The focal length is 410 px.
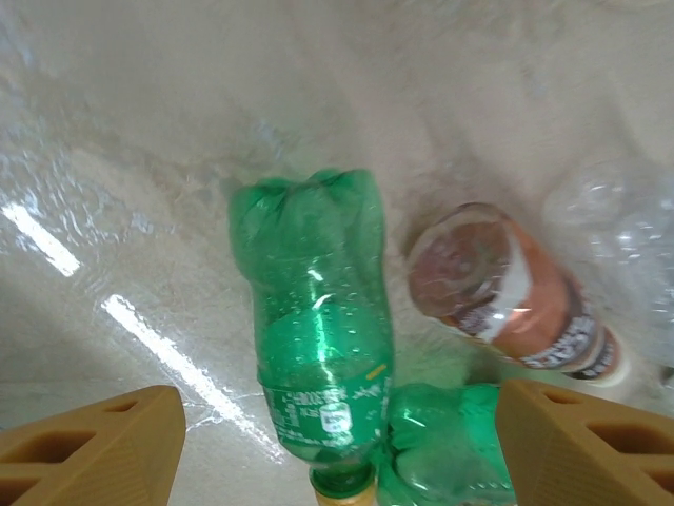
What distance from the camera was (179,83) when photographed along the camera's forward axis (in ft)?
0.545

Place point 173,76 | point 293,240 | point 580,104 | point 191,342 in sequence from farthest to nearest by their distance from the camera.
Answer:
point 580,104 > point 191,342 > point 173,76 > point 293,240

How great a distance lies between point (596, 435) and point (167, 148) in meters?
0.170

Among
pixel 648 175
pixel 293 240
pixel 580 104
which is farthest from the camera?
pixel 648 175

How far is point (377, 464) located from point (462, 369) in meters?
0.080

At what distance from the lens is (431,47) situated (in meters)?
0.193

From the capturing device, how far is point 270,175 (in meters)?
0.186

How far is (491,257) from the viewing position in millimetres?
167

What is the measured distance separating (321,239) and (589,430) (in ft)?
0.306

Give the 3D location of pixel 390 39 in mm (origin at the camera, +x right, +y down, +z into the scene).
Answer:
(26, -96, 187)

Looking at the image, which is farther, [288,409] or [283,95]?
[283,95]

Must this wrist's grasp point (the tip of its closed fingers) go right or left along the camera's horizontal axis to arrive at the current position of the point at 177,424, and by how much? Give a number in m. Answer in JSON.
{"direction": "left", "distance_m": 0.036}

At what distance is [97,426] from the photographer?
72 mm

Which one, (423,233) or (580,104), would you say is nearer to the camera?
(423,233)

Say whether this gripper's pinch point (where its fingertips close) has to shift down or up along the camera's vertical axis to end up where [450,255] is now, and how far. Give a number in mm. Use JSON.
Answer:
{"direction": "up", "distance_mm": 32}

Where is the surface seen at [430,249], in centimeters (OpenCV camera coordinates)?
(4.6, 0.0, 19.5)

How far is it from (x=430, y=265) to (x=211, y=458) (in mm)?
149

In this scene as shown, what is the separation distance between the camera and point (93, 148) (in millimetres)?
163

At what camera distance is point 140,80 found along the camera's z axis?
0.531ft

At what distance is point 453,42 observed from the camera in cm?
19.6

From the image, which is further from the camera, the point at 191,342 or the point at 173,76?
the point at 191,342

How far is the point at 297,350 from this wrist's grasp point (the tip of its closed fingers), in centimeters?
5.7

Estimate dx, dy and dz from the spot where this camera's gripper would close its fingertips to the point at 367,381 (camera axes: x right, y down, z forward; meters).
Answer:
(0.012, 0.015, 0.061)

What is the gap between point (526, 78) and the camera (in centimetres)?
21.2

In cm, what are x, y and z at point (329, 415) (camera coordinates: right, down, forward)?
(-0.1, 6.2, 15.3)

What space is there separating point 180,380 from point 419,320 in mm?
128

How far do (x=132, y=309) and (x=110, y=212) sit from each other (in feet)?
0.144
